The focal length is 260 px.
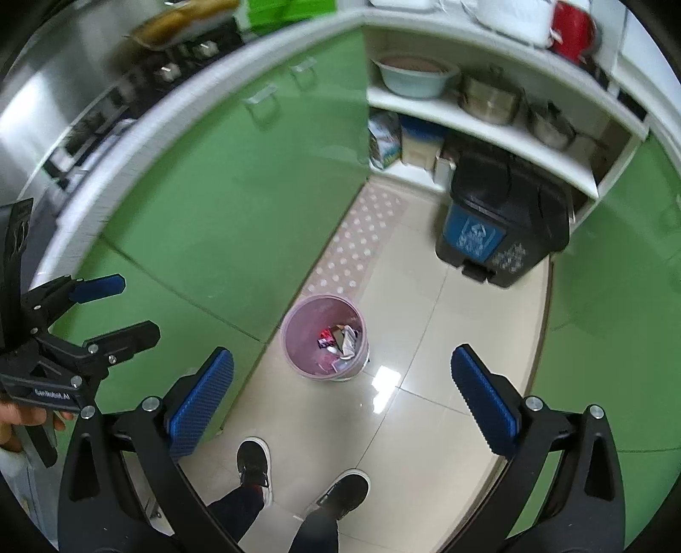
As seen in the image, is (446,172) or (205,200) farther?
(446,172)

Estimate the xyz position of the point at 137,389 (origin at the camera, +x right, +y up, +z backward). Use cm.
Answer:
(-38.3, -21.5, -34.7)

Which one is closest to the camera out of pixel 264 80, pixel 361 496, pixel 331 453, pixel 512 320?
pixel 264 80

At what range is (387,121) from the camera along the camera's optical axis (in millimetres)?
919

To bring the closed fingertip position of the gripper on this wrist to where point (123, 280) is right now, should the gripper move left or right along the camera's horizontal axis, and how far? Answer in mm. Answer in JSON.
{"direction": "left", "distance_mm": 208}

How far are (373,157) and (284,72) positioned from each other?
2.285 ft

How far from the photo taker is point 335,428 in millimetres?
751

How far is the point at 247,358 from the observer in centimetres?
74.9

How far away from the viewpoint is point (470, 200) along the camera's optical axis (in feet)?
2.05

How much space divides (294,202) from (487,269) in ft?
2.34

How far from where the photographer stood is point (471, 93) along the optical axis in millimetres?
648

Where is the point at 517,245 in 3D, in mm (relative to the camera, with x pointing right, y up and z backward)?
(520, 90, -639)

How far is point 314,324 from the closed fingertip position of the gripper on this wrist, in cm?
62.1

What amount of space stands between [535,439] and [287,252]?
734 mm

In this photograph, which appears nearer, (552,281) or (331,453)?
(331,453)

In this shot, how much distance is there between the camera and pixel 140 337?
12.0 centimetres

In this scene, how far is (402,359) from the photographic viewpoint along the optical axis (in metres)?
0.83

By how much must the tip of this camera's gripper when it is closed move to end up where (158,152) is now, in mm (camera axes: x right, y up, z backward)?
(-240, 198, -124)

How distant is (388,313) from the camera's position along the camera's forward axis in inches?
35.47

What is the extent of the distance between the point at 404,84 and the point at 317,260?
735 mm

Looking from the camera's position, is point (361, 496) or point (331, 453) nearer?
point (361, 496)

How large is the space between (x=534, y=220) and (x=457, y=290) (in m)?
0.41

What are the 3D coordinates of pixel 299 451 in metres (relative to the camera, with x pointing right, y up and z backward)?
(-0.139, -0.587, -0.722)

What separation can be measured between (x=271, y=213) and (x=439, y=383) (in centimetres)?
73.2

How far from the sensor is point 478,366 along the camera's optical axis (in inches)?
3.44

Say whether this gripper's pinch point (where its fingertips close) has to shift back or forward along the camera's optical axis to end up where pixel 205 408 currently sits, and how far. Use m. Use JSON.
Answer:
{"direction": "back", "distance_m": 0.050}

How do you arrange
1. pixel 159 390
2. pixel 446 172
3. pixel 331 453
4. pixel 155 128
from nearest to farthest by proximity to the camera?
pixel 155 128 → pixel 159 390 → pixel 331 453 → pixel 446 172
